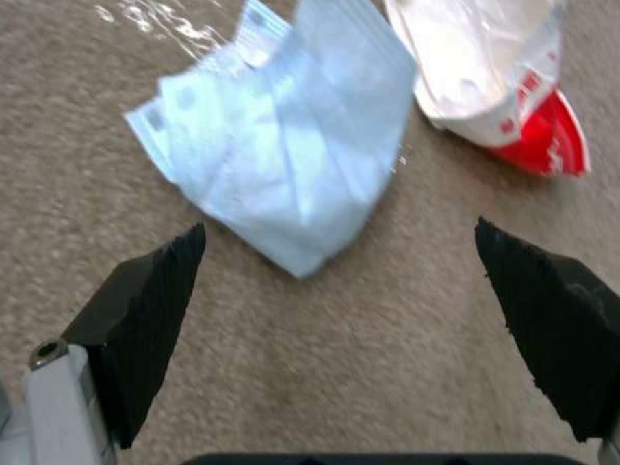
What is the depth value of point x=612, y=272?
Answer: It's roughly 0.226 m from the lens.
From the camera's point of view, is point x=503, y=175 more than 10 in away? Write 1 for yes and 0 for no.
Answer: 0
